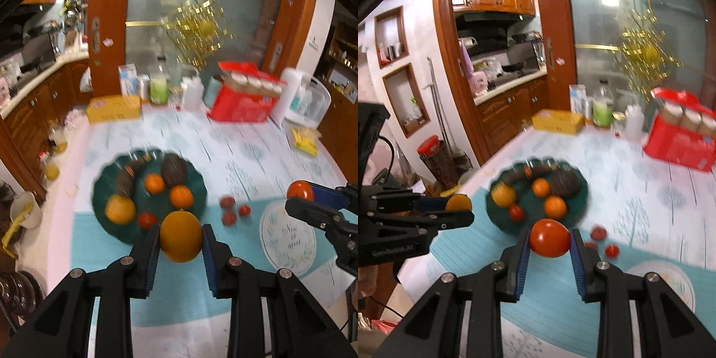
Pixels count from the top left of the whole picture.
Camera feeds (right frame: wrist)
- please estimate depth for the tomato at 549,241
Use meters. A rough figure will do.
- Estimated at 0.10 m.
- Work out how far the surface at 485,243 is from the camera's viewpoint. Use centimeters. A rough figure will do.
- Around 33 cm.
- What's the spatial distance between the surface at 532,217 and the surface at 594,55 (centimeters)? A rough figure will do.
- Approximately 63 cm.
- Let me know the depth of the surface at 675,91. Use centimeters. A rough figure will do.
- Close to 29 cm.
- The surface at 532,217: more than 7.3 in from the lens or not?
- Yes.
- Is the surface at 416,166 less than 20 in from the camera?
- No.
